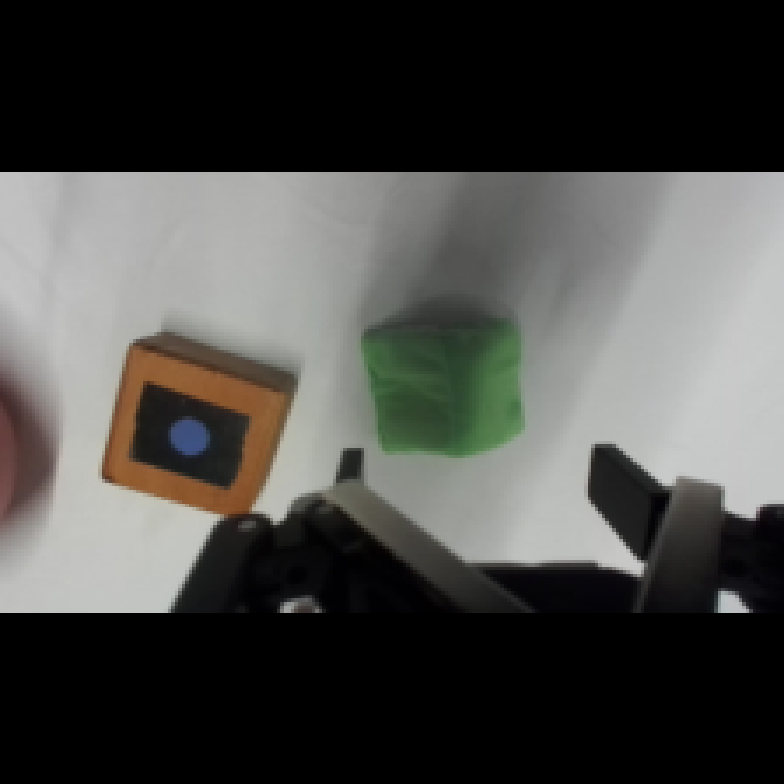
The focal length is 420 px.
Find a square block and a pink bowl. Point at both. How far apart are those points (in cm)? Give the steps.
Square block: at (197, 425), depth ≈ 23.9 cm
Pink bowl: at (5, 435), depth ≈ 24.5 cm
Difference across the image ≈ 11.4 cm
Depth difference = 24.5 - 23.9 = 0.6 cm
Distance = √(difference across the image² + depth difference²) = √(11.4² + 0.6²) = 11.4 cm
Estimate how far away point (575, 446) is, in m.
0.293
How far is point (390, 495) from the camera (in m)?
0.296
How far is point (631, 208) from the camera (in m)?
0.256
